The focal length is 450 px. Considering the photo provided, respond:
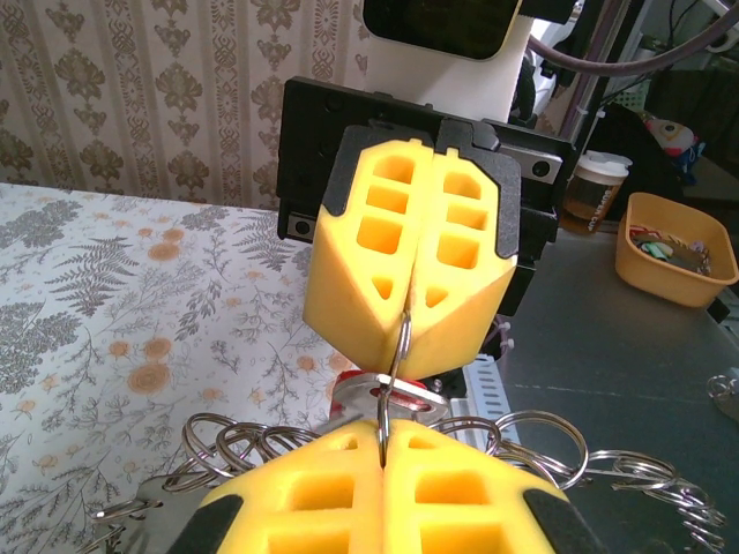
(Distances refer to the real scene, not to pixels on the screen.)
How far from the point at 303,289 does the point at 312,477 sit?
0.538 m

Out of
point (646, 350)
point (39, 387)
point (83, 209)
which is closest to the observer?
point (39, 387)

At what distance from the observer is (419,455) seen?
0.074 m

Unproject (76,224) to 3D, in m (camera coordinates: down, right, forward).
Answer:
(-0.076, -0.425, 0.638)

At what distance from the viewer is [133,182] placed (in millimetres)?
773

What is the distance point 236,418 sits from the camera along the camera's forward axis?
17.42 inches

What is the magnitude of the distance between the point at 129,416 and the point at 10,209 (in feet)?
1.413

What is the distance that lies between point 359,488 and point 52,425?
0.464 metres

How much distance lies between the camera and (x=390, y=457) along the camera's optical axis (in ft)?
0.242

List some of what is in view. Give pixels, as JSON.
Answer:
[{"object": "keyring", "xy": [401, 346]}]

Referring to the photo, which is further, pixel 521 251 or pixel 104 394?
pixel 104 394

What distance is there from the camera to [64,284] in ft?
1.789

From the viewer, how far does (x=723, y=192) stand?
1159 mm

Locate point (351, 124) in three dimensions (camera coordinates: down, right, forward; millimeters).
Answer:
(-51, -7, 148)

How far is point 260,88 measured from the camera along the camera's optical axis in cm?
67.6

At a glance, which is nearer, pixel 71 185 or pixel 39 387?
pixel 39 387

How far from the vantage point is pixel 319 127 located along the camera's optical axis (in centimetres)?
15.0

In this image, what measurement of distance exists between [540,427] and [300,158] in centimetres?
43.9
